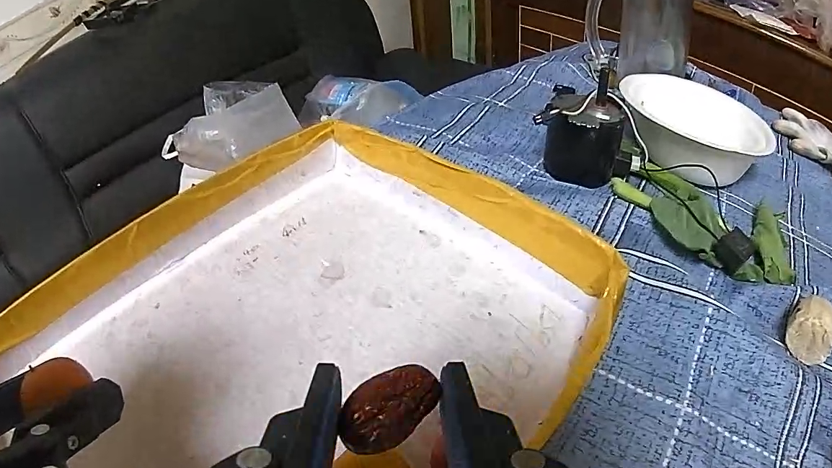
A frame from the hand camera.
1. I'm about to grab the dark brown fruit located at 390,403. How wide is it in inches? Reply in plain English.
To grasp the dark brown fruit located at 390,403, the gripper must open about 0.8 inches.
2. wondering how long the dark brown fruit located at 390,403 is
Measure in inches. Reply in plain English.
Tip to tip, the dark brown fruit located at 390,403 measures about 1.2 inches.
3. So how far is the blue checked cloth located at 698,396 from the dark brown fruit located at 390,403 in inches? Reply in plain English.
The segment joining the blue checked cloth located at 698,396 and the dark brown fruit located at 390,403 has a length of 6.8 inches.
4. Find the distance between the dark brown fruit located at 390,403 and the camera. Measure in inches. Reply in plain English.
The dark brown fruit located at 390,403 sits 4.5 inches from the camera.
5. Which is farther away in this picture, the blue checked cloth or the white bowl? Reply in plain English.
Measured from the camera, the farther of the blue checked cloth and the white bowl is the white bowl.
